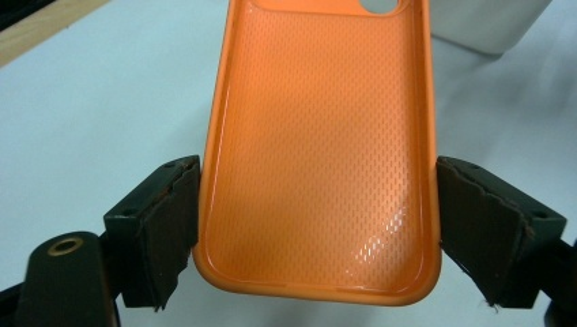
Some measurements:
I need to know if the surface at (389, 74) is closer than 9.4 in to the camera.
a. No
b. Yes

b

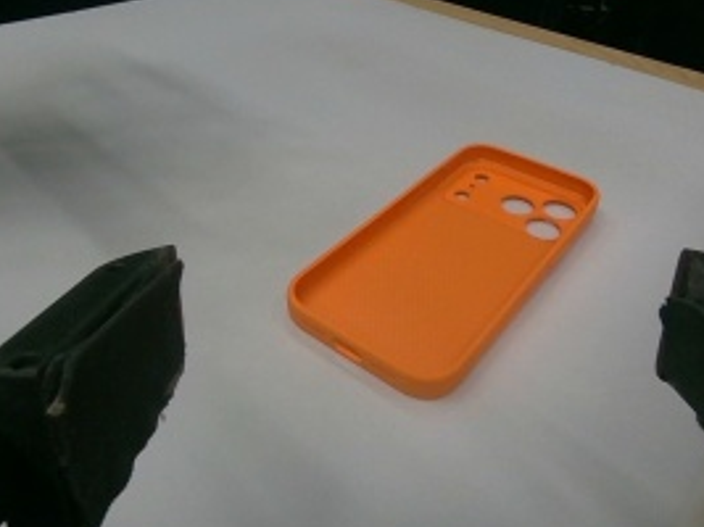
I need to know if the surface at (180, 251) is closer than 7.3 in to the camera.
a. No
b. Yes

a

